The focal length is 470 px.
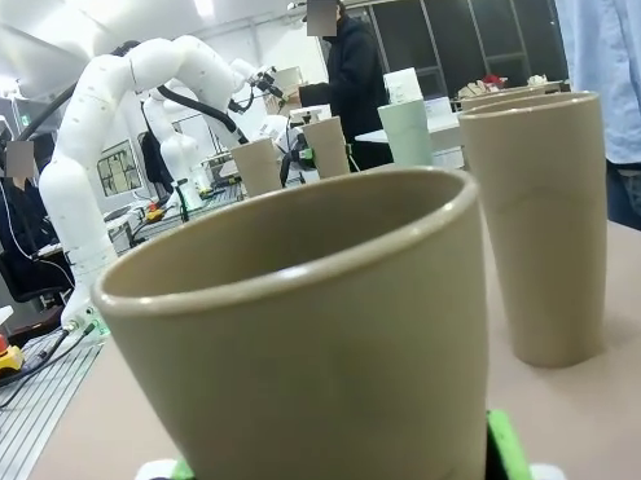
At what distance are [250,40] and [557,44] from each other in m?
4.74

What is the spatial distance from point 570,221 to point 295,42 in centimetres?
602.1

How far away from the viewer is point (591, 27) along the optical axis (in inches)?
22.10

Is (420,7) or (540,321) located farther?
(420,7)

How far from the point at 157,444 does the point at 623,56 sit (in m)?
0.73

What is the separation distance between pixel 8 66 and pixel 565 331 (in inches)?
217.15

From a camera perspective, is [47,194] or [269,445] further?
[47,194]

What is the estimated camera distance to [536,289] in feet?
0.82

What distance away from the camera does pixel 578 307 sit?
241 mm

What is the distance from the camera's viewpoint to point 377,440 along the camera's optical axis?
0.07 meters

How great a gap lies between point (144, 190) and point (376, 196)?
353.4 centimetres

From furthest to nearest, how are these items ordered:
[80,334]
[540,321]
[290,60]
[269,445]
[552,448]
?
[290,60], [80,334], [540,321], [552,448], [269,445]

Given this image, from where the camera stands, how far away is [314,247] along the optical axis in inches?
4.64

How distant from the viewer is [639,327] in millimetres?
261

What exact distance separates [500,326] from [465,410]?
0.907 feet

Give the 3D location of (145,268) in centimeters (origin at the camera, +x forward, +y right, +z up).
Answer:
(9.6, -3.8, -0.6)

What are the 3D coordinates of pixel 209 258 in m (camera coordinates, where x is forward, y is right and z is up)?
(0.109, -0.027, -0.004)

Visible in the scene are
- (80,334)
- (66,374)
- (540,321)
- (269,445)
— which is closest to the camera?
(269,445)

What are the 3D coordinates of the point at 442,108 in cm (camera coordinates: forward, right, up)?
(495.6, 136.8, 150.2)

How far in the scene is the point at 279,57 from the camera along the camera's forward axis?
5680 mm

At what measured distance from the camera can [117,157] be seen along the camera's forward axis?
327.5 centimetres

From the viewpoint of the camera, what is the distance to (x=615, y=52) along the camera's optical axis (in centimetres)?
54.3

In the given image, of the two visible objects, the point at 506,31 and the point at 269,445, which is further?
the point at 506,31
